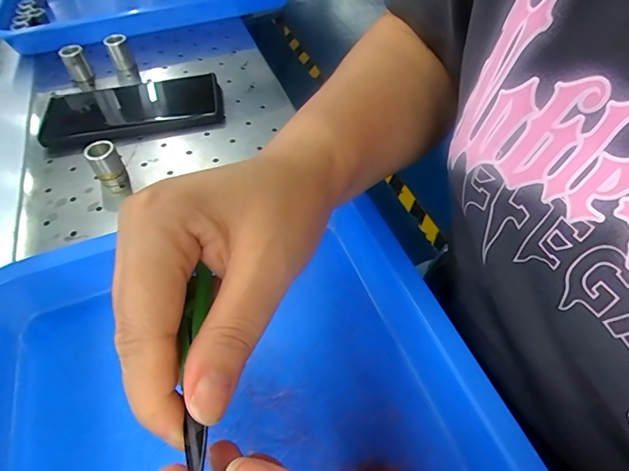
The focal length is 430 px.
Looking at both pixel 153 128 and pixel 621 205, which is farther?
pixel 153 128

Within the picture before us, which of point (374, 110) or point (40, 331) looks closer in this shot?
point (374, 110)

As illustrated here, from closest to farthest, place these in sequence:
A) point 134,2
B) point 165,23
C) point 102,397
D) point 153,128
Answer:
point 102,397 < point 153,128 < point 165,23 < point 134,2

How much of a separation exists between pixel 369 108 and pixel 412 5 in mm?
98

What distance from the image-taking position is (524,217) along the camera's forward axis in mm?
190

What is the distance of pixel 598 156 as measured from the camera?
0.160m

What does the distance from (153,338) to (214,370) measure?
0.070 ft

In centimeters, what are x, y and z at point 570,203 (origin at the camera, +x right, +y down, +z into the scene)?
(10.2, -1.3, 17.0)

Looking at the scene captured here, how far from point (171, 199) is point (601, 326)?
16.6 centimetres

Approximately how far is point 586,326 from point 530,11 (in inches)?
4.98

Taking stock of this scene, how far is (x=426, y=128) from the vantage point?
27.8 centimetres

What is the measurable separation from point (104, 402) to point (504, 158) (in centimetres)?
27.0

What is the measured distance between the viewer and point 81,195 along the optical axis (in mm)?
354

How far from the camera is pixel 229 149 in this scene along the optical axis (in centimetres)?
37.7

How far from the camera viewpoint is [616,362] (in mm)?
162

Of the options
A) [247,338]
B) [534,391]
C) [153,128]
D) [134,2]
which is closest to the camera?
[247,338]

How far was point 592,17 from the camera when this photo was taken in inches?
6.03

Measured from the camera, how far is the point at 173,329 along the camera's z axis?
13.5 cm

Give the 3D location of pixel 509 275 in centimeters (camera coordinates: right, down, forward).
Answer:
(9.5, 1.9, 20.9)

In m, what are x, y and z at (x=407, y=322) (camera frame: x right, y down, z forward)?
(0.054, 0.051, 0.249)

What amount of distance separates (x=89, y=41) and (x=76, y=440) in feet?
1.517

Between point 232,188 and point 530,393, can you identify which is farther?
point 530,393

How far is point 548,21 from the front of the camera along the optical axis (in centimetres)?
16.1
